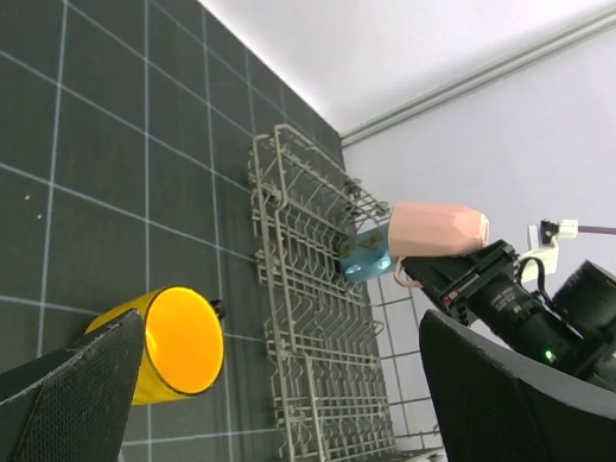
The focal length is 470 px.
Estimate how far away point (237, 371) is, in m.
0.532
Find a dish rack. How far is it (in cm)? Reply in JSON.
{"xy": [308, 207], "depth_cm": 79.6}
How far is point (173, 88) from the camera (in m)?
0.583
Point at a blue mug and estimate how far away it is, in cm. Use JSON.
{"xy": [366, 260], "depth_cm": 79.4}
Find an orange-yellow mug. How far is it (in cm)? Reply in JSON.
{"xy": [184, 349], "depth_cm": 40.3}
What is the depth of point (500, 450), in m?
0.097
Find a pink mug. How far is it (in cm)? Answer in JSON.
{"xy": [424, 228], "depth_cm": 56.6}
